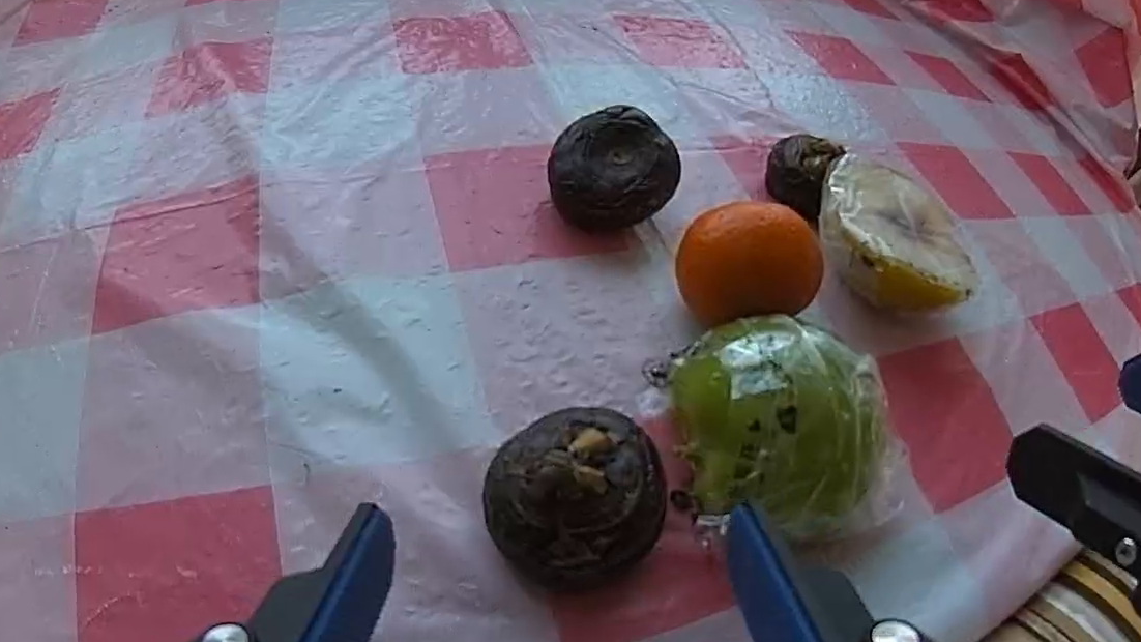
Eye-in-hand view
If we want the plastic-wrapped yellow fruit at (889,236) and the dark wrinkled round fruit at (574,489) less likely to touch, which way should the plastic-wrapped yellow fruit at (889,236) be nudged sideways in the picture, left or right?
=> Right.
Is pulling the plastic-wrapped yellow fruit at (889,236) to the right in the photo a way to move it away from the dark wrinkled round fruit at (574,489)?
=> Yes.
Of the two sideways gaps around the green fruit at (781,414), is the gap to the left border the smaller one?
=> No.
